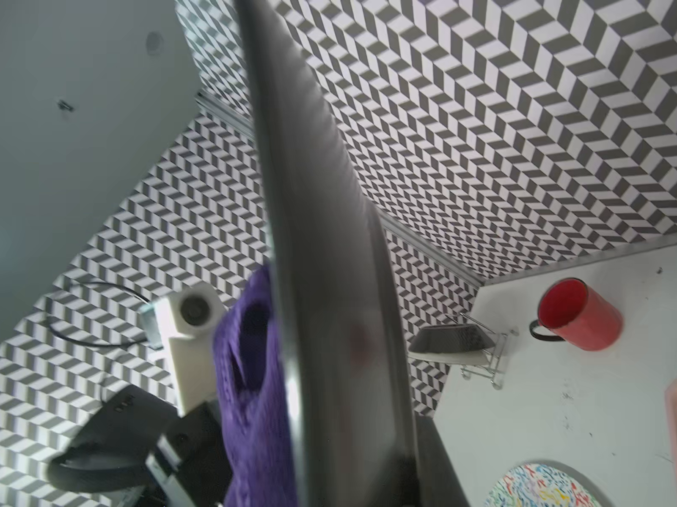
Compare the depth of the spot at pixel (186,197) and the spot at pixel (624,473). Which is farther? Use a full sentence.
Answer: Of the spot at pixel (186,197) and the spot at pixel (624,473), the more remote from the camera is the spot at pixel (186,197).
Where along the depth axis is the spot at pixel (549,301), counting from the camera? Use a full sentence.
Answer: The distance between the lens and the spot at pixel (549,301) is 451mm.
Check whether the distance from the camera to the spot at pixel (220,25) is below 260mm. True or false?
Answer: false
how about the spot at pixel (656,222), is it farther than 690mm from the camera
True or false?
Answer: false
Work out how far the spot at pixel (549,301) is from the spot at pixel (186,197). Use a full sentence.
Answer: The real-world distance between the spot at pixel (549,301) and the spot at pixel (186,197) is approximately 813mm.
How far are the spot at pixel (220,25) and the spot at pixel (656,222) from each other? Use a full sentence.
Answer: Going straight from the spot at pixel (220,25) to the spot at pixel (656,222) covers 803mm.
